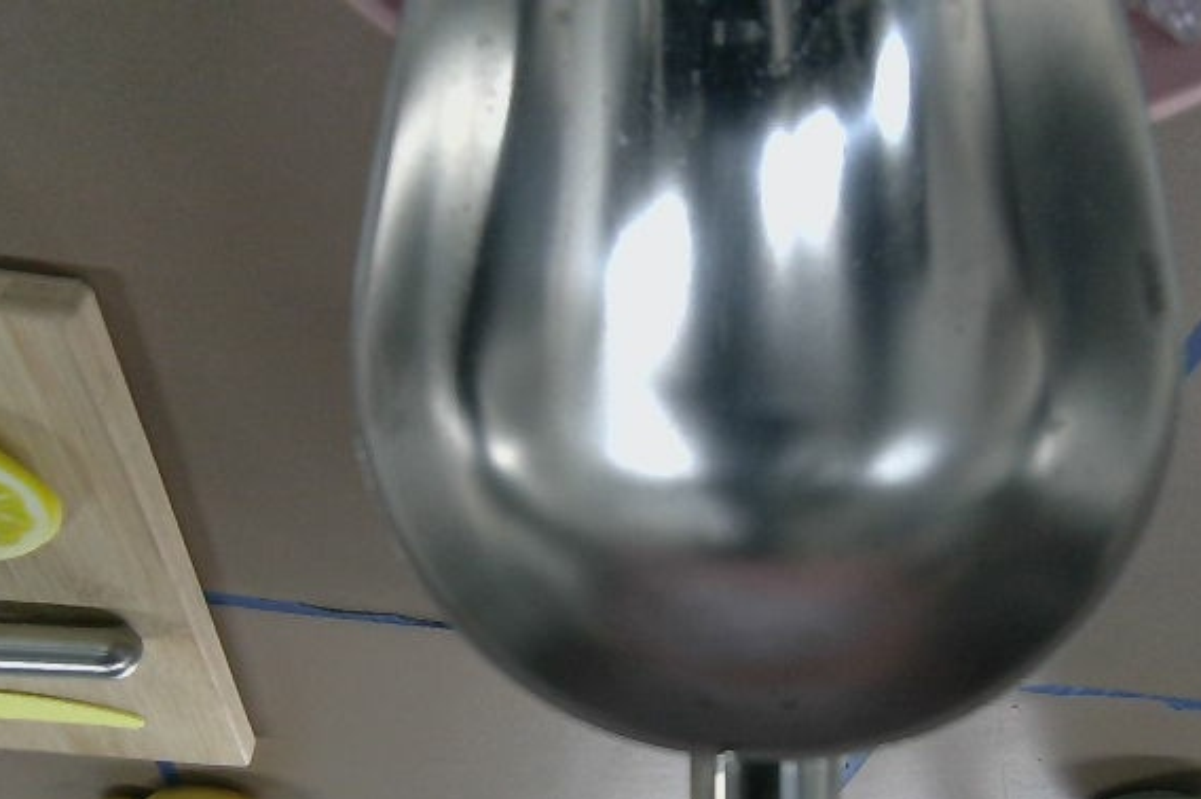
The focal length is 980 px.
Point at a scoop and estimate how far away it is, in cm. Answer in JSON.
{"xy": [766, 364], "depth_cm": 8.0}
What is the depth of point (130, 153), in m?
0.26
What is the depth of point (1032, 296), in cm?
8.5
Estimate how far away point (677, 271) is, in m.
0.08
